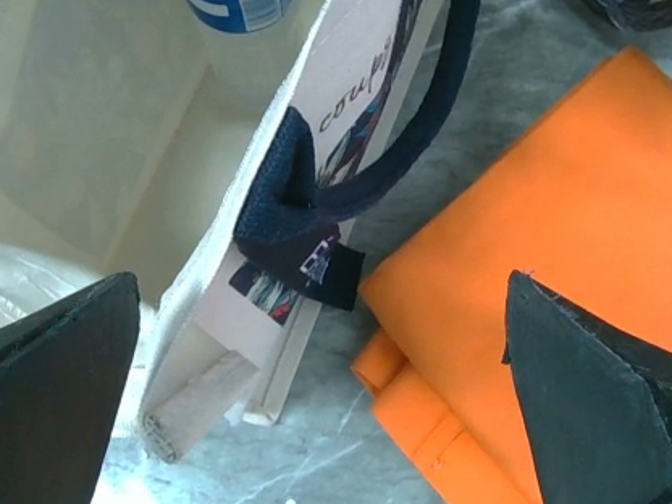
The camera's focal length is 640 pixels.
So is the folded orange cloth @ (651, 247) left of the fingers, or right of them? -> right
Distance from the jaw tips to the folded orange cloth @ (651, 247) along the approach axis (cm)? -> 14.1
